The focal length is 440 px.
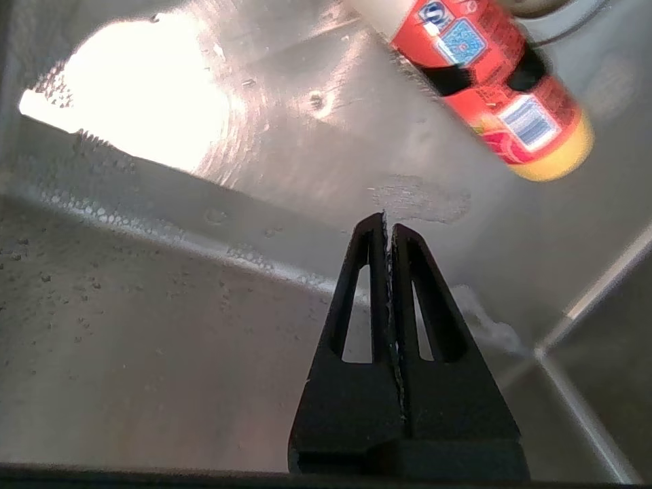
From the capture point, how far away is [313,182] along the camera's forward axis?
0.31m

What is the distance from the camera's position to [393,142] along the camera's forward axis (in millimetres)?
313

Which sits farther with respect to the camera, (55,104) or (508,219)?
(508,219)

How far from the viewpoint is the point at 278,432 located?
23.9 centimetres

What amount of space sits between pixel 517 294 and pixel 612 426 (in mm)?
132

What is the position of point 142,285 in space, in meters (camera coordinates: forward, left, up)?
(0.267, 0.108, -0.025)

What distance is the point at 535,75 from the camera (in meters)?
0.23

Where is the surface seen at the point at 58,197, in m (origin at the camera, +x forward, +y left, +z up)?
(0.276, 0.163, 0.029)

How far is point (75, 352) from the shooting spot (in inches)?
8.63

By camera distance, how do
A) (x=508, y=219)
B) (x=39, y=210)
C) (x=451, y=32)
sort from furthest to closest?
1. (x=508, y=219)
2. (x=39, y=210)
3. (x=451, y=32)

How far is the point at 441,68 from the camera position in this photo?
0.23 m

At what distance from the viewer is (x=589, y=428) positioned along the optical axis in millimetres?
363

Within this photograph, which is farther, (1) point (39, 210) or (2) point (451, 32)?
(1) point (39, 210)

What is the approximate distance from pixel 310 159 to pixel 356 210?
0.05 m

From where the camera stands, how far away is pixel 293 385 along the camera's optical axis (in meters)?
0.27

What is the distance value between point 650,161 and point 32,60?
0.44 m

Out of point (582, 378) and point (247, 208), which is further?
point (582, 378)

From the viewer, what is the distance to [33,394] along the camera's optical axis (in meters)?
0.20

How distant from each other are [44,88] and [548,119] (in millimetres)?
284

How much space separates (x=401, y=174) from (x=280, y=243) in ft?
0.33

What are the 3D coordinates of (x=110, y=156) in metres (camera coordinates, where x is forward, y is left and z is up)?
(0.275, 0.131, 0.053)

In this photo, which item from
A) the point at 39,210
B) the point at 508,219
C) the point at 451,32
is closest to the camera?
the point at 451,32
